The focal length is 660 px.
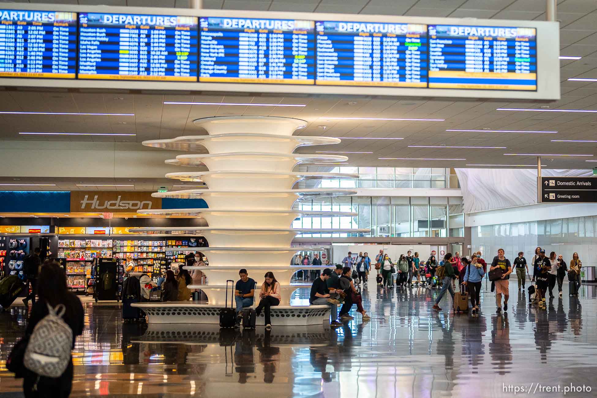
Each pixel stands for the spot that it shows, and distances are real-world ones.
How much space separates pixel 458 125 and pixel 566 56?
211 inches

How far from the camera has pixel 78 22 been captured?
553 cm

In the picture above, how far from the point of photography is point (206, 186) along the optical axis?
20.5 m

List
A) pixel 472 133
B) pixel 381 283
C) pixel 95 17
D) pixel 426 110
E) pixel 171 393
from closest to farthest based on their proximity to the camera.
pixel 95 17, pixel 171 393, pixel 426 110, pixel 472 133, pixel 381 283

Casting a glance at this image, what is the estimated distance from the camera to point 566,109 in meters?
13.4

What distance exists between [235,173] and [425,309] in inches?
291

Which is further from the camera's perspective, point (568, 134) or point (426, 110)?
point (568, 134)

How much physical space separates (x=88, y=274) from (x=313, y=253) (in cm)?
2177

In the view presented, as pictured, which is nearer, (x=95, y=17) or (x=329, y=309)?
(x=95, y=17)

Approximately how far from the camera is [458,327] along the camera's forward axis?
43.3ft

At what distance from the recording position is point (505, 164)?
74.7ft

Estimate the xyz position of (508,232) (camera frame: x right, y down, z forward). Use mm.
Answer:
(12484, 1976, 39531)

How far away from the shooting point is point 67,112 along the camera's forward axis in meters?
13.5

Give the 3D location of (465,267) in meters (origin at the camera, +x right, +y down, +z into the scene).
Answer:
(5.14, 2.11, 20.48)

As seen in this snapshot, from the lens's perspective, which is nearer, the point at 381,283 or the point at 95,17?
the point at 95,17

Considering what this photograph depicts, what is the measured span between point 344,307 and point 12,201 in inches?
479

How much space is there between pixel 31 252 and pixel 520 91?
22117mm

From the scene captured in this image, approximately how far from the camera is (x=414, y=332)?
1226cm

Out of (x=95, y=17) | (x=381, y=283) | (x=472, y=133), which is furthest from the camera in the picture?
(x=381, y=283)

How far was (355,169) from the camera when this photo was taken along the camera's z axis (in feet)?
159

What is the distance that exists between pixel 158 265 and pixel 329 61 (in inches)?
863

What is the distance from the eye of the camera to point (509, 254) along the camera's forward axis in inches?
1556

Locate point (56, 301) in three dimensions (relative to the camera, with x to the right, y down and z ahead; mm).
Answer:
(-1615, 683, 4434)
